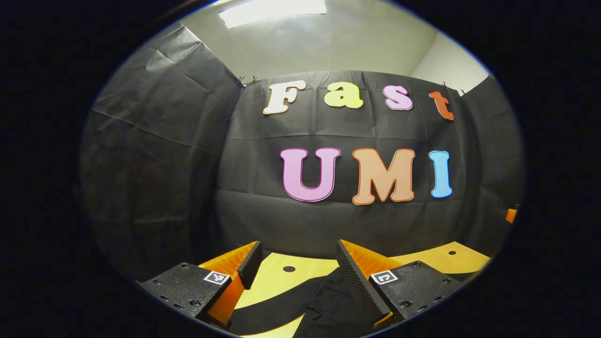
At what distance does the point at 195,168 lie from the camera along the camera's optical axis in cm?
61.7

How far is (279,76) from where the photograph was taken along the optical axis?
1020mm

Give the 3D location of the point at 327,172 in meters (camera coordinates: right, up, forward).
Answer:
(0.135, -0.014, 0.719)

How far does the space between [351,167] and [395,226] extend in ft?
1.339

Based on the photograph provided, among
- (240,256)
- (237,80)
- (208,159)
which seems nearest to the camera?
(240,256)

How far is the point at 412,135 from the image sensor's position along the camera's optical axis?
0.657 metres

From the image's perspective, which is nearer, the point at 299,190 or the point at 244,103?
the point at 299,190

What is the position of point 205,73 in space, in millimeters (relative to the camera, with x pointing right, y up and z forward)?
(-575, 667, 569)

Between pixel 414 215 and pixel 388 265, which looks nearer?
pixel 388 265

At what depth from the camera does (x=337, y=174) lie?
0.707 m

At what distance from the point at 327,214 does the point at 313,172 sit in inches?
9.77

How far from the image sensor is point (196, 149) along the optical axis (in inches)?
24.35

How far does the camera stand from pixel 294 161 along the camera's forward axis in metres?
0.771

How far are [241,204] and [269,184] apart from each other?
0.206 m

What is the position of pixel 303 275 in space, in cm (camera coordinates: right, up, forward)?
(1.3, -48.9, 46.8)

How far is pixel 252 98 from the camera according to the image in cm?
99.4

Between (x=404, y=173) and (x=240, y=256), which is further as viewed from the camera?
(x=404, y=173)

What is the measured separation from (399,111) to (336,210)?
30.36 inches

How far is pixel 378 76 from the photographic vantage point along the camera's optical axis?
810 millimetres

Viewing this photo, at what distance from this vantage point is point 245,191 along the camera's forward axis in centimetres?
76.9

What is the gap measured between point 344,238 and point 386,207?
26.5cm

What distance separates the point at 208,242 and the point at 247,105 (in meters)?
1.094

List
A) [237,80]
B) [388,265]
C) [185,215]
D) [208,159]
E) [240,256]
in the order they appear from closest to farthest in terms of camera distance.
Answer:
[388,265] < [240,256] < [185,215] < [208,159] < [237,80]
